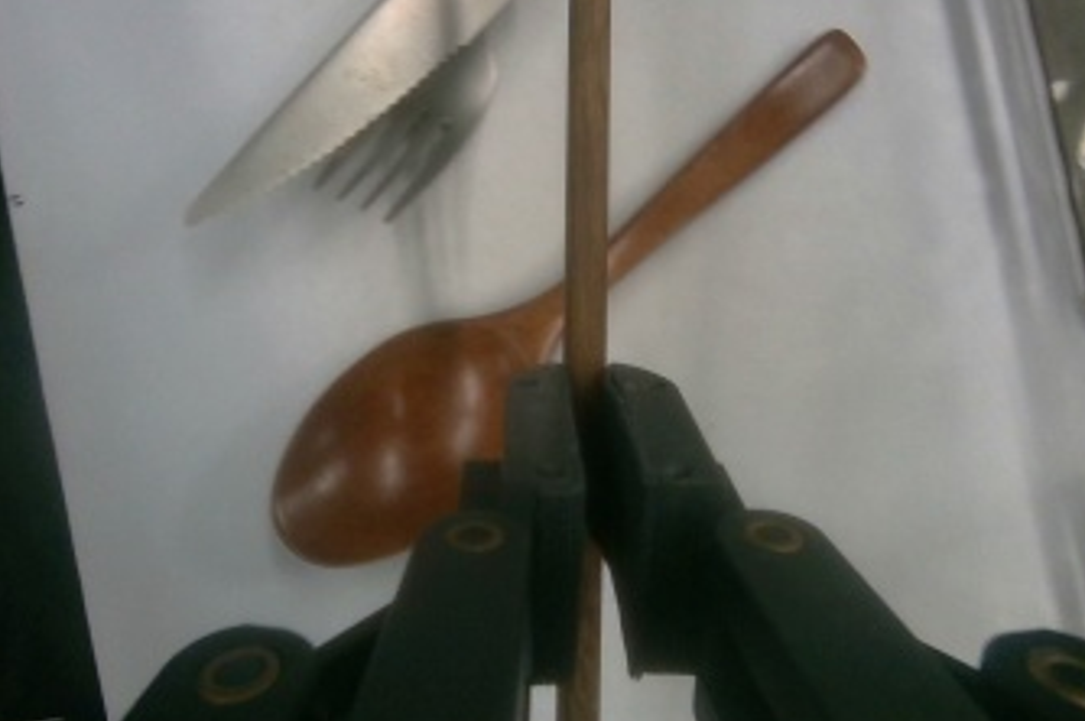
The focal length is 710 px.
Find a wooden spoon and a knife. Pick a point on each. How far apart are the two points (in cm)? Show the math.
Wooden spoon: at (404, 417), depth ≈ 15.2 cm
Knife: at (430, 17), depth ≈ 15.5 cm
Difference across the image ≈ 8.8 cm
Depth difference = 15.5 - 15.2 = 0.3 cm
Straight-line distance = sqrt(difference across the image^2 + depth difference^2) = sqrt(8.8^2 + 0.3^2) = 8.8 cm
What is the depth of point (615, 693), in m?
0.17
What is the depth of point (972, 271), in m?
0.19
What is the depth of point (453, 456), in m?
0.15
